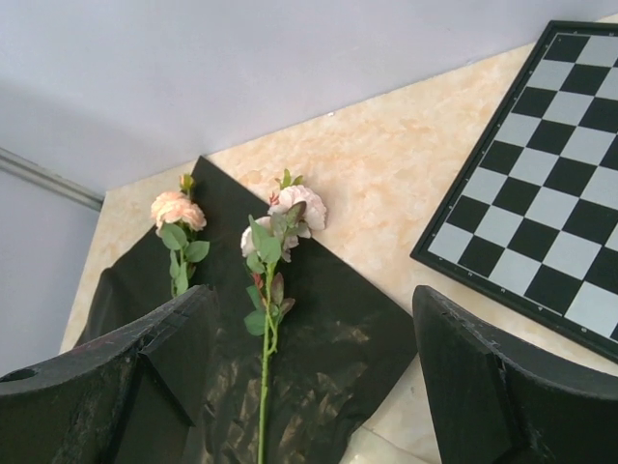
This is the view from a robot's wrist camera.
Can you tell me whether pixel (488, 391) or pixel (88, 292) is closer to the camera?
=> pixel (488, 391)
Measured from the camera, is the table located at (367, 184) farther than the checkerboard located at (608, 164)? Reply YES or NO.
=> YES
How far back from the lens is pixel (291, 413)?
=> 49 centimetres
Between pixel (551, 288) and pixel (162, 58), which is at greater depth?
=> pixel (162, 58)
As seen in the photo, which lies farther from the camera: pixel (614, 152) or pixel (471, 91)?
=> pixel (471, 91)
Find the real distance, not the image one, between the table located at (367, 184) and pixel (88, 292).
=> 63 centimetres
